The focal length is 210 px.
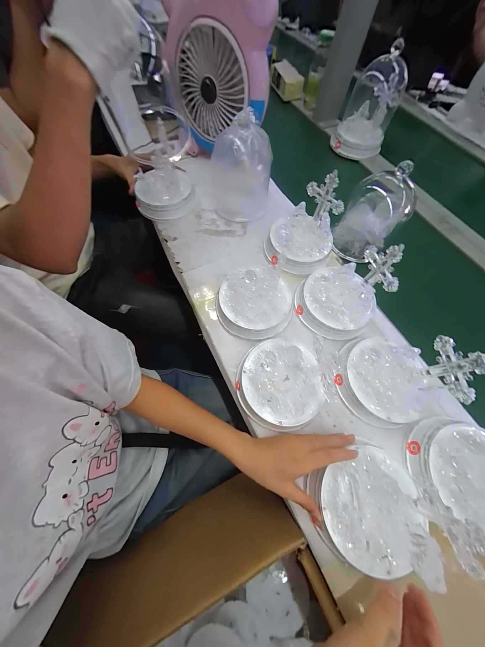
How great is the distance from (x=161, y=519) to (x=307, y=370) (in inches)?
16.24

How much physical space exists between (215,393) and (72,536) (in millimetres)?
302

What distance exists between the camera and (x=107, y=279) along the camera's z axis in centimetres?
62.0

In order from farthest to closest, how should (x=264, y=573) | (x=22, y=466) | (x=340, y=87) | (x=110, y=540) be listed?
(x=340, y=87), (x=264, y=573), (x=110, y=540), (x=22, y=466)

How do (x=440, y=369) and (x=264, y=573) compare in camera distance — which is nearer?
(x=440, y=369)

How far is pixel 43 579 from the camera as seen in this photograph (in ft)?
0.657

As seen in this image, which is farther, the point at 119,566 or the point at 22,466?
the point at 119,566

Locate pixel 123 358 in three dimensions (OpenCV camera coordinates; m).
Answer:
(-0.184, 0.054, 0.322)

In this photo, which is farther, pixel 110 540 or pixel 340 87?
pixel 340 87

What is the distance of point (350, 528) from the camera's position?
0.261 meters

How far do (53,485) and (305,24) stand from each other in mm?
1620

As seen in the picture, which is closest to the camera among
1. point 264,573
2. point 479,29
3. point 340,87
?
point 264,573

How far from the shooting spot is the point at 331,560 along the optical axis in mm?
278

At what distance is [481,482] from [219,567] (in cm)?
37.0

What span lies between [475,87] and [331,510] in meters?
1.216

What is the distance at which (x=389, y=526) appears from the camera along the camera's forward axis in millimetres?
257

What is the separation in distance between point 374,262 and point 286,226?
19.7cm

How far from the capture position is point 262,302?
1.272ft

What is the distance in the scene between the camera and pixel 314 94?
2.270ft

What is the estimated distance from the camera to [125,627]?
256 millimetres

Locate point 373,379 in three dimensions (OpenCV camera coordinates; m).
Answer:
(0.212, 0.092, 0.338)

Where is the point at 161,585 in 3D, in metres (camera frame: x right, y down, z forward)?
(-0.115, 0.370, 0.294)

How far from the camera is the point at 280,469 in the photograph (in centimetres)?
27.4
